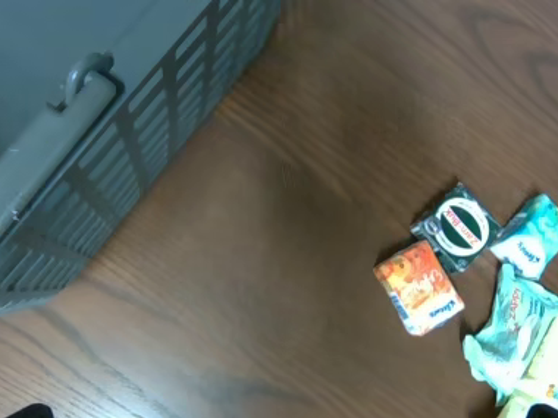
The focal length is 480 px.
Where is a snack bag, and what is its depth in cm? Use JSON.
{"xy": [504, 345], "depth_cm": 43.6}
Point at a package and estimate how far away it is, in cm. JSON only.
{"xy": [413, 277], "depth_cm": 43.0}
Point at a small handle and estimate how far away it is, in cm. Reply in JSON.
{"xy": [99, 60], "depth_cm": 15.9}
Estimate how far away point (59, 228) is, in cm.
25.1
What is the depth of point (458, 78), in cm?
49.7
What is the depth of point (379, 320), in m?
0.453
